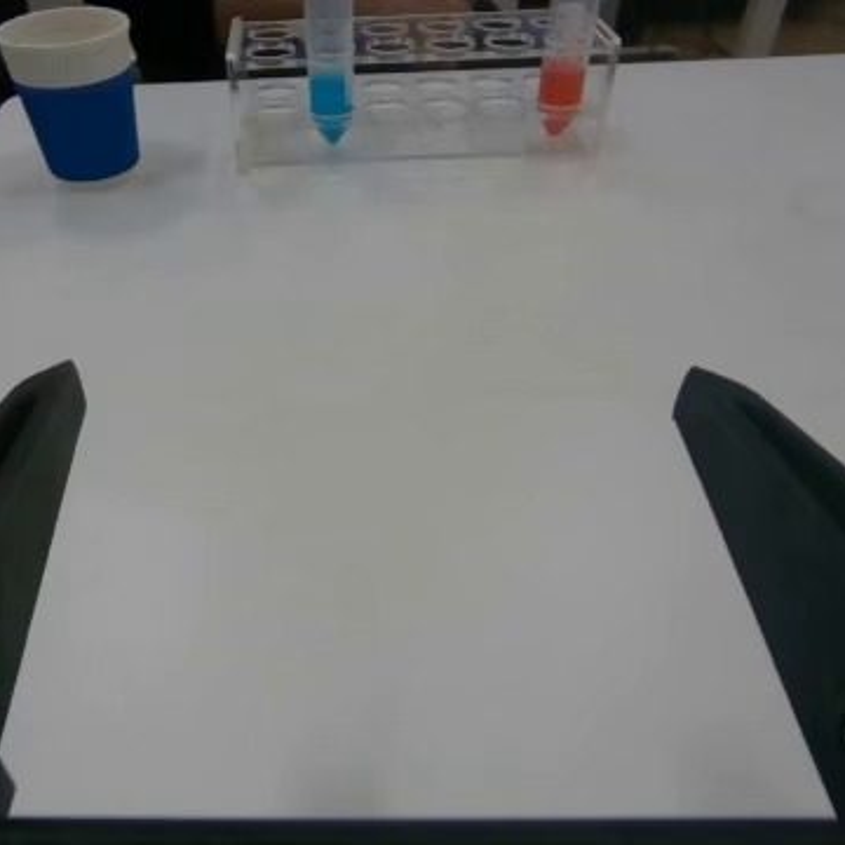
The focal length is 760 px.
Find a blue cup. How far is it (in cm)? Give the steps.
Position in the image: (64, 45)
Opposite edges: (22, 103), (133, 86)
Size in pixels = √((133 − 22)² + (103 − 86)²) = 112 px
Actual size ≈ 6.5 cm
Distance from the camera = focal length × actual size / size in pixels = 760 × 6.5 / 112 = 44.1 cm
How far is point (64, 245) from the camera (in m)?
0.43
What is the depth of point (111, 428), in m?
0.32
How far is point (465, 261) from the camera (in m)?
0.41
